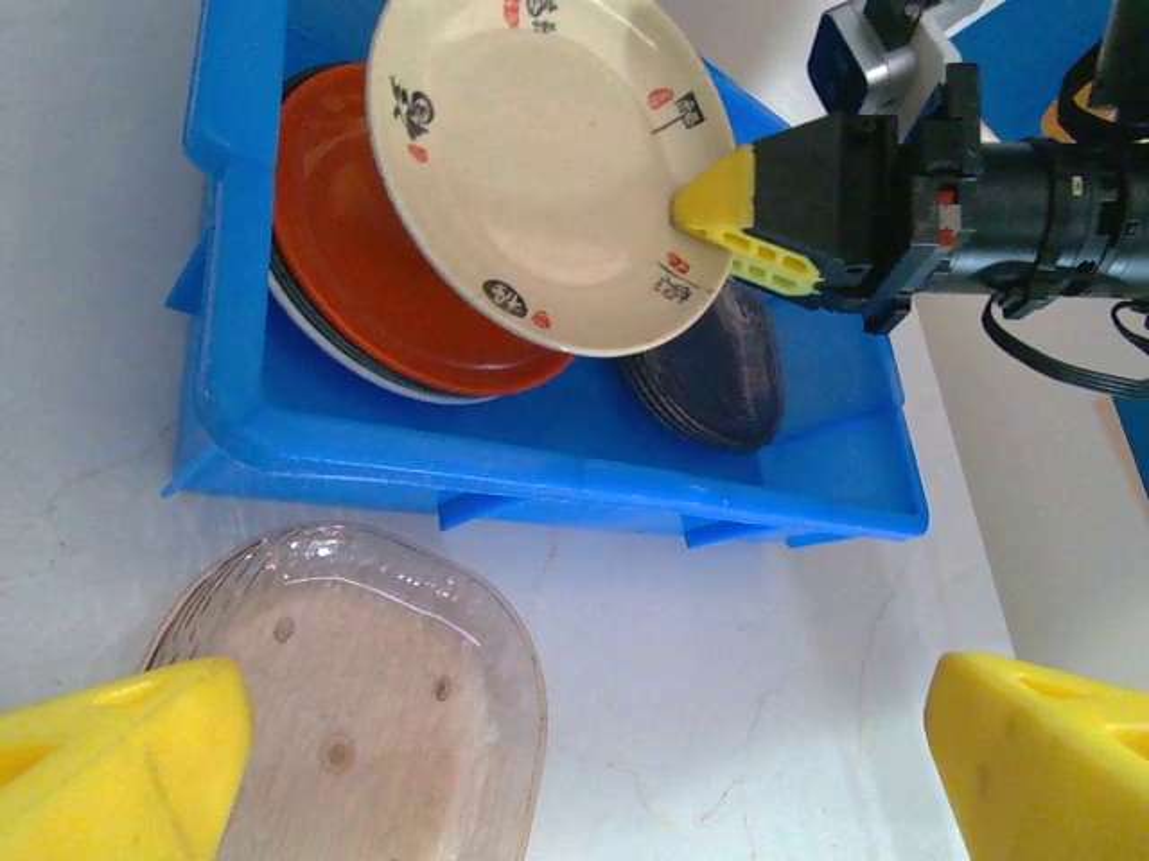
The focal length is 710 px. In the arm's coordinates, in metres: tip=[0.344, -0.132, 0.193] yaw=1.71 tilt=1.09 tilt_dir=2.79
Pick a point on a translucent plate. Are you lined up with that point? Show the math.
Translucent plate: pixel (342, 700)
Where the gripper would land, going straight down: (198, 737)
Offset right in the image: about 0.043 m
Offset up in the image: about 0.013 m
Image right, in the arm's axes = (cos(yaw), sin(yaw)) = (cos(1.71), sin(1.71)) = (-0.139, 0.990)
Image up, in the arm's axes = (-sin(yaw), cos(yaw)) = (-0.990, -0.139)
Move = offset right * image right + offset up * image up = 0.043 * (-0.139, 0.990) + 0.013 * (-0.990, -0.139) = (-0.019, 0.041) m
Goal = tip + move = (0.344, -0.132) + (-0.019, 0.041) = (0.325, -0.091) m
Length of the move = sqrt((-0.019)^2 + 0.041^2) = 0.045 m
Lined up (within 0.02 m)? 0.045 >= 0.02, so no
